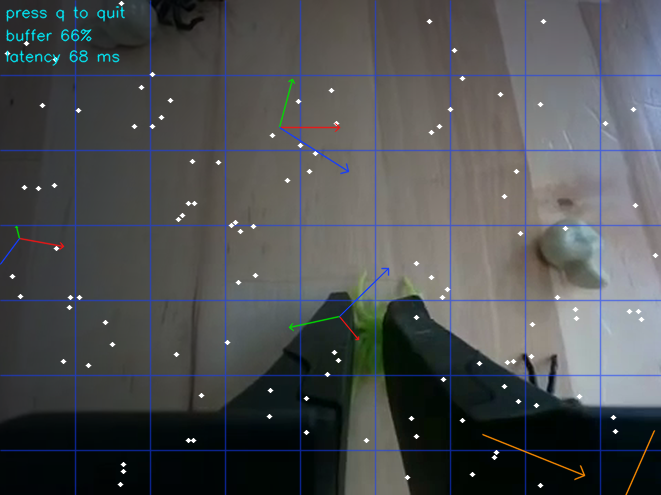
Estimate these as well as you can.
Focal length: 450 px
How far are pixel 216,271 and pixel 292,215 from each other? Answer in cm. about 2.4 cm
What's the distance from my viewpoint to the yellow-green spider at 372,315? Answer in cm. about 11.2 cm
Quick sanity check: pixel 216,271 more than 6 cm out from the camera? yes
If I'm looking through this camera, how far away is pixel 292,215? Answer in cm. about 11.7 cm
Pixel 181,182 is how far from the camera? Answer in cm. about 11.6 cm
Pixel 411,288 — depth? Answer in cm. about 11.5 cm
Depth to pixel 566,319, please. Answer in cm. about 11.8 cm
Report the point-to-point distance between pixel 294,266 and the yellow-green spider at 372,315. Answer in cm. about 2.3 cm
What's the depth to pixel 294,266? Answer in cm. about 11.3 cm
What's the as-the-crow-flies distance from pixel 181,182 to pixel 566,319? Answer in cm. about 10.7 cm
